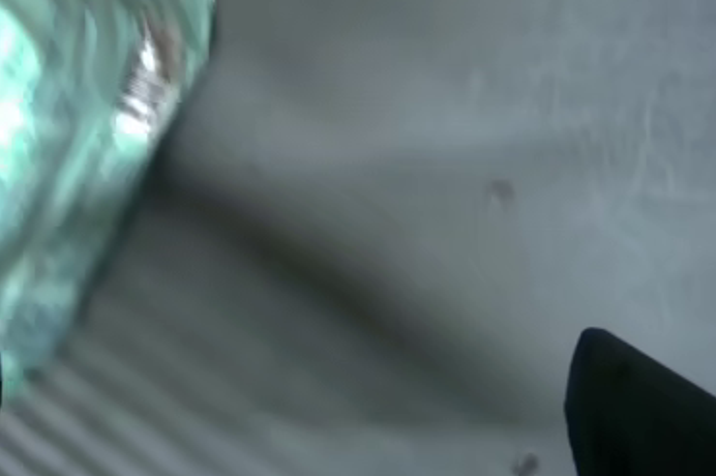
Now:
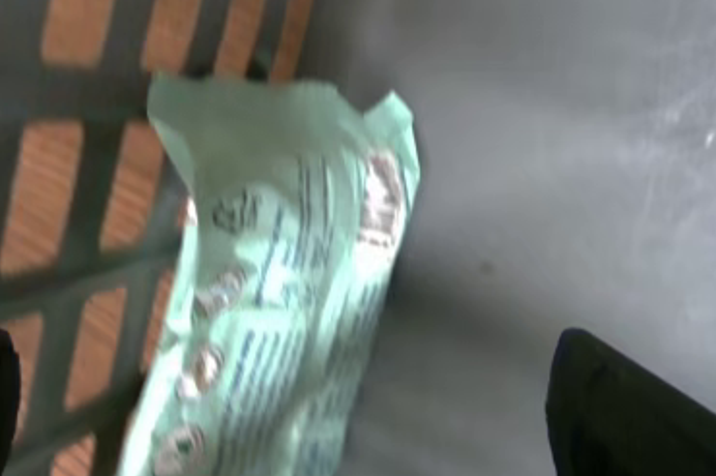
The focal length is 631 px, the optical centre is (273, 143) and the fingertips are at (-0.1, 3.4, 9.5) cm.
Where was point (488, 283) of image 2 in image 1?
[250, 186]
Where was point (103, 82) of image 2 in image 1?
out of view
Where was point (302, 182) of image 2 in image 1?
[54, 22]
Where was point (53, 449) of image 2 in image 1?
out of view
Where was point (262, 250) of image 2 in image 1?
out of view
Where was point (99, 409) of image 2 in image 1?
out of view
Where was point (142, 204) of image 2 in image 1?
out of view
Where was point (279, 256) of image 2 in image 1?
[12, 96]
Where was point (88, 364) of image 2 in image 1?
out of view
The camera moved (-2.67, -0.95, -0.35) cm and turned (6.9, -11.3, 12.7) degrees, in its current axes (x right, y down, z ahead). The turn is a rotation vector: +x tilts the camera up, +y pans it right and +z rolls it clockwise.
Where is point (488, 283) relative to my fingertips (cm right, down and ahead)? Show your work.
Match in image 1: (250, 186)
Lens distortion: small
With the camera's turn undone = (250, 186) rotated by (-6.9, 11.3, -12.7) degrees = (394, 254)
Disparity in x = 394 - 488 = -94 px
Pixels from centre = 394 - 273 = 121 px
Depth = (focal length × move right - pixels from centre × move ahead) / disparity = (631 × (-2.67) - 121 × (-0.35)) / (-94) = (-1684.77 - (-42.35)) / (-94) = -1642.42 / (-94) = 17.5 cm
Right of the camera = (x - centre x) × depth / focal length = (488 - 273) × 17.5 / 631 = 6.0 cm
Down from the camera = (y - centre y) × depth / focal length = (283 - 143) × 17.5 / 631 = 3.9 cm
From the fingertips = (right, down, depth) - fingertips = (6.0, 3.9, 17.5) - (-0.1, 3.4, 9.5) = (6.1, 0.5, 8.0) cm
Between the fingers? no
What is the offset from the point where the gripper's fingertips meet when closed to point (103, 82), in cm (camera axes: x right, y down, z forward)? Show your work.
Match in image 1: out of view, so can't triangulate
Depth ≈ 10.8 cm
Right of the camera = (x - centre x) × depth / focal length = (103 - 273) × 10.8 / 631 = -2.9 cm
Down from the camera = (y - centre y) × depth / focal length = (82 - 143) × 10.8 / 631 = -1.0 cm
From the fingertips = (right, down, depth) - fingertips = (-2.9, -1.0, 10.8) - (-0.1, 3.4, 9.5) = (-2.8, -4.4, 1.3) cm
Between the fingers? no
